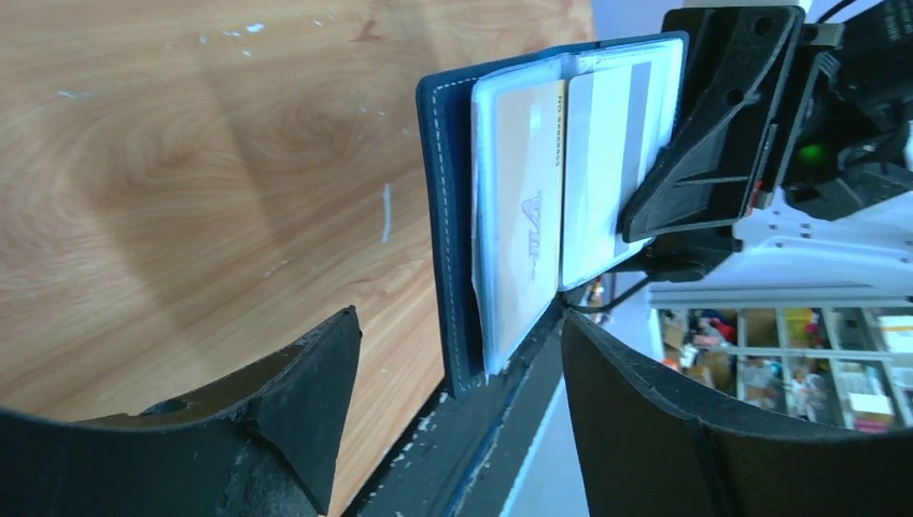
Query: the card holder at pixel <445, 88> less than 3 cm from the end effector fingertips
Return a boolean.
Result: False
